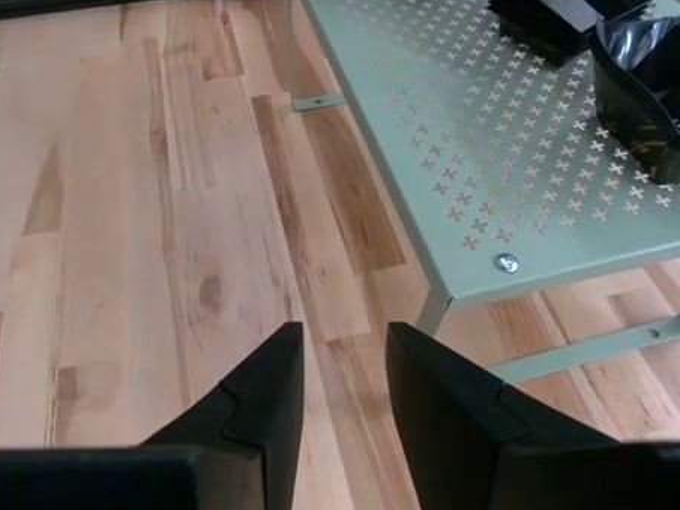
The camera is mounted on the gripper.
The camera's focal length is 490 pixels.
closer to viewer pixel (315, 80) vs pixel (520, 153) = Pixel (520, 153).
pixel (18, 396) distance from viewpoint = 0.309 m.
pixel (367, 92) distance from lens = 0.266 m.
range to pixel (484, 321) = 0.362 m.
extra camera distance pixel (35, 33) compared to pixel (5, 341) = 0.219 m.
